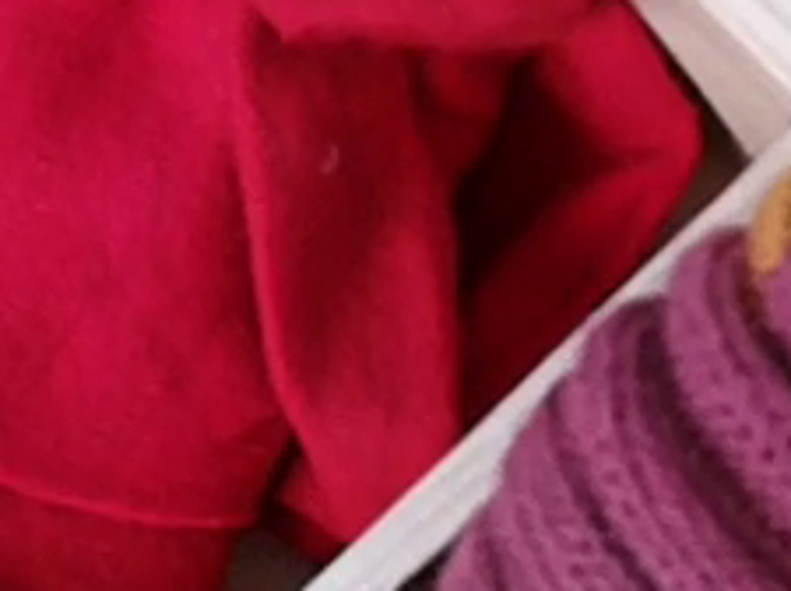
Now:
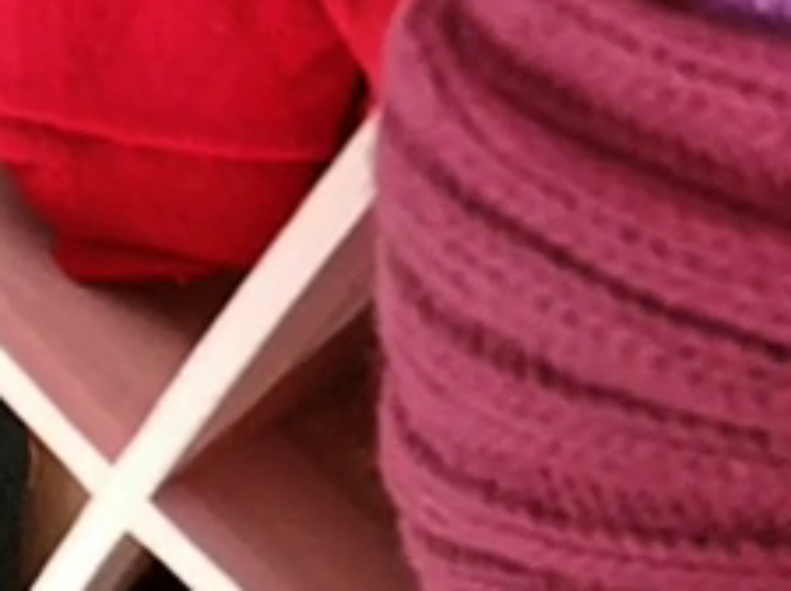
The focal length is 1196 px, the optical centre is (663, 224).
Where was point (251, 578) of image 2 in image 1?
out of view
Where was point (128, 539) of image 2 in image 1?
out of view
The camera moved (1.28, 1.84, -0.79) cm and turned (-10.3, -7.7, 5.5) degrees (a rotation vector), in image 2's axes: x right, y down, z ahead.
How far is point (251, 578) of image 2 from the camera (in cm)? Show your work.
In image 1: out of view, so can't triangulate
Estimated depth ≈ 9.7 cm
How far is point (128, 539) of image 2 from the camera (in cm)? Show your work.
In image 1: out of view, so can't triangulate
Estimated depth ≈ 9.8 cm
